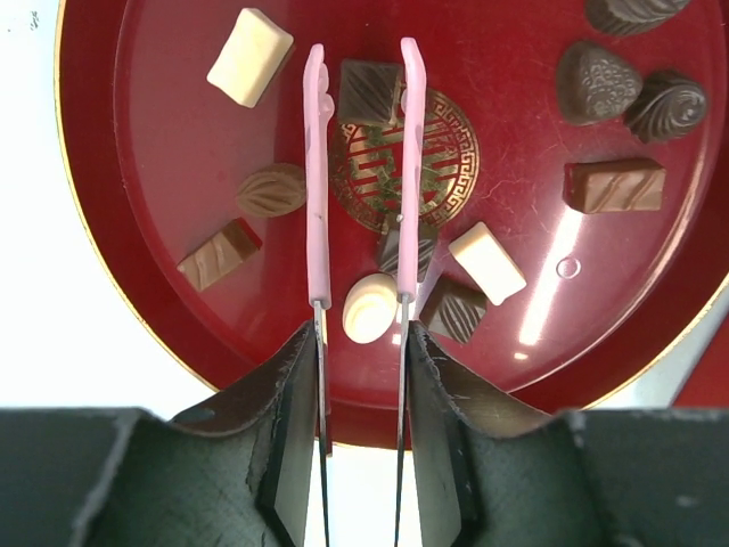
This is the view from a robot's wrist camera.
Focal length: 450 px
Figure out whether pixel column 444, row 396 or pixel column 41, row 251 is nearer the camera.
pixel column 444, row 396
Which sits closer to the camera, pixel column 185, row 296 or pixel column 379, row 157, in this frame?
pixel column 379, row 157
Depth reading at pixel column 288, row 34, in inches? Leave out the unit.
7.4
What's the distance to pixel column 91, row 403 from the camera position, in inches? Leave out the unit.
11.3
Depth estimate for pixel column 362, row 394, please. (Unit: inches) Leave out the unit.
10.2
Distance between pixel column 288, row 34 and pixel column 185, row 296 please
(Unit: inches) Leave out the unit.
5.7
